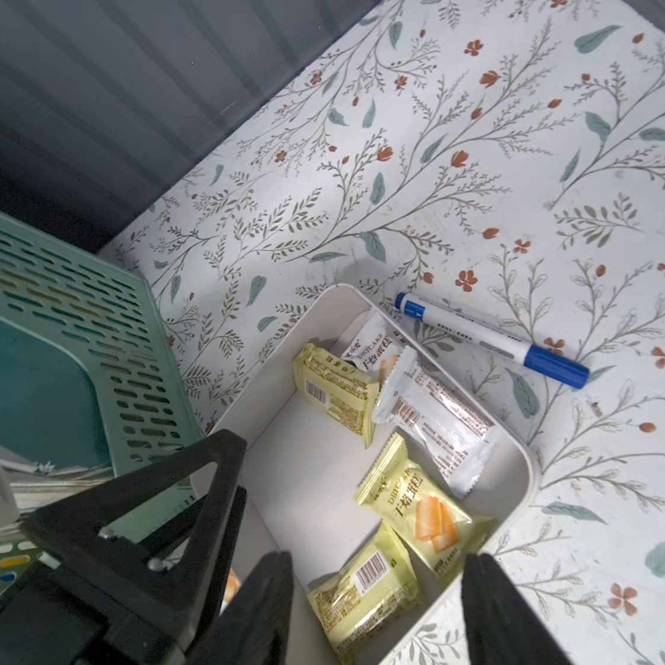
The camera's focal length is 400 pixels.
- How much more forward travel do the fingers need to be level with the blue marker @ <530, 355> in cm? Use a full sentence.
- Counting only the direction the gripper points, the blue marker @ <530, 355> is ahead of the jaw tips by 16.9 cm.
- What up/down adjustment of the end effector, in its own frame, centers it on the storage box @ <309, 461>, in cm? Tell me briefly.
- Go 13.0 cm down.
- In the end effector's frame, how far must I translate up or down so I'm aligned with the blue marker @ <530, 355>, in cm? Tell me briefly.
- The gripper should go 3.3 cm down.
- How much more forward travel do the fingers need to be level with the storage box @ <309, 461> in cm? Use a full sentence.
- Counting only the direction the gripper points, the storage box @ <309, 461> is ahead of the jaw tips by 18.3 cm.
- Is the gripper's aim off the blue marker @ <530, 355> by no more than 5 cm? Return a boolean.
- False
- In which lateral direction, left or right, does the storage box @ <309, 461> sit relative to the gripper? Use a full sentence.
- To grasp the storage box @ <309, 461>, the jaws have to slide left.
